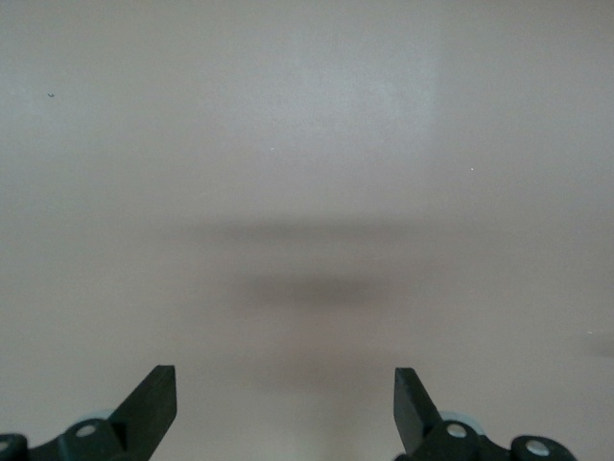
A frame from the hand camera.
**Given the surface at [113, 334] and the surface at [564, 37], return the one closer to the camera.**
The surface at [564, 37]

**Given the surface at [586, 436] and the surface at [146, 102], return the one closer to the camera.**
The surface at [146, 102]

**what depth is the surface at [461, 210] at**
Approximately 515 mm

**Tell me how far into the scene the surface at [413, 327] sits, measured from the camera.**
Approximately 552 mm

**The surface at [47, 288] — depth?**
Approximately 562 mm

